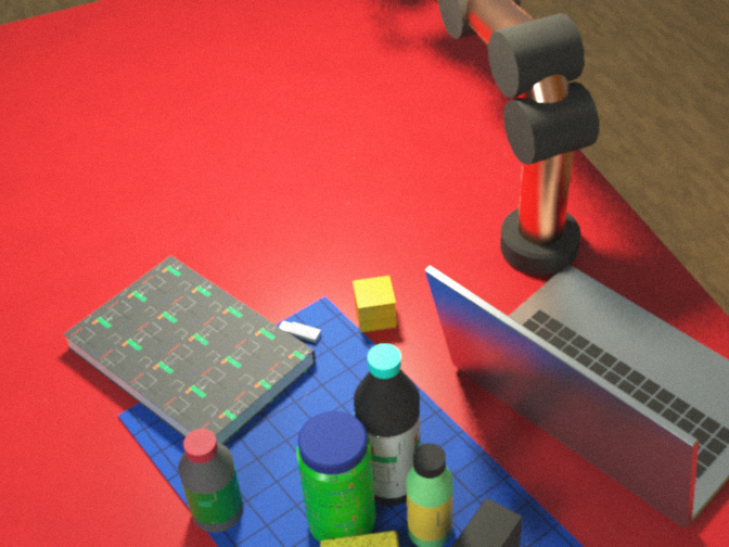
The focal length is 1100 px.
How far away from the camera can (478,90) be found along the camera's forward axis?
1594mm

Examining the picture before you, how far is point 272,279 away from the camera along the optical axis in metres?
1.348

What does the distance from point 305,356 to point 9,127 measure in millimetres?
637

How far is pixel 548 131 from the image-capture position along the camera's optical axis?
1182mm

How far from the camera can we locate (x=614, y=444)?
1.049m

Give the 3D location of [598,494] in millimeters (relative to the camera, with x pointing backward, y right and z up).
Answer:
(-1114, 238, -225)

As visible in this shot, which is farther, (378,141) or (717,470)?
(378,141)

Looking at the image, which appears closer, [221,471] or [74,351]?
[221,471]

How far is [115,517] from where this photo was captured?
1.126 metres

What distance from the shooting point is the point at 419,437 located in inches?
42.01

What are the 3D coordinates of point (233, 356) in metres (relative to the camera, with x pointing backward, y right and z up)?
(-1.231, -0.145, -0.092)

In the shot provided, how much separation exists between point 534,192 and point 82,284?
1.826 feet

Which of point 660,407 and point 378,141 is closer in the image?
point 660,407

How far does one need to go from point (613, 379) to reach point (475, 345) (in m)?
0.178

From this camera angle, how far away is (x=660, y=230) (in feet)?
8.707

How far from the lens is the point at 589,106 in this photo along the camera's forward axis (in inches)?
46.96

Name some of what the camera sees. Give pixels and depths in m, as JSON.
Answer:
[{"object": "bottle", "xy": [430, 497], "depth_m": 1.014}, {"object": "book", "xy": [190, 351], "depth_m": 1.240}, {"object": "block", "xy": [374, 304], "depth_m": 1.250}, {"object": "plug", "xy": [302, 331], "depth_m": 1.271}]

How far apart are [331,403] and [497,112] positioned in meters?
0.556
